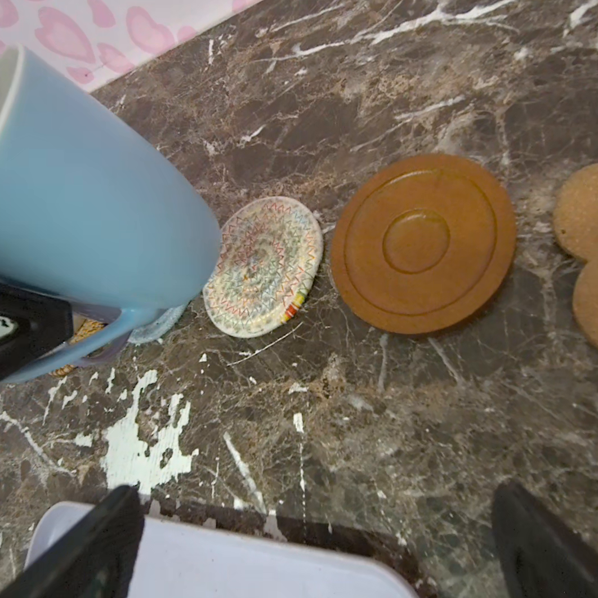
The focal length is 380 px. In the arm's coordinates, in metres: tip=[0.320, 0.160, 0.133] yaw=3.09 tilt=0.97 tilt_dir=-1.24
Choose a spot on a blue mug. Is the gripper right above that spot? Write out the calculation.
Blue mug: pixel (68, 196)
Where the gripper would land: (425, 482)
Gap right in the image ≈ -0.075 m
Gap up in the image ≈ 0.089 m
Image right, in the arm's axes = (cos(yaw), sin(yaw)) = (cos(3.09), sin(3.09)) = (-0.999, 0.052)
Image up, in the arm's axes = (-sin(yaw), cos(yaw)) = (-0.052, -0.999)
Move = gap right · image right + gap up · image up = -0.075 · (-0.999, 0.052) + 0.089 · (-0.052, -0.999) = (0.070, -0.093) m
Goal = tip + move = (0.320, 0.160) + (0.070, -0.093) = (0.390, 0.067) m
Distance to move = √(0.070² + (-0.093)²) = 0.116 m
Lined up (within 0.02 m)? 0.116 ≥ 0.02, so no
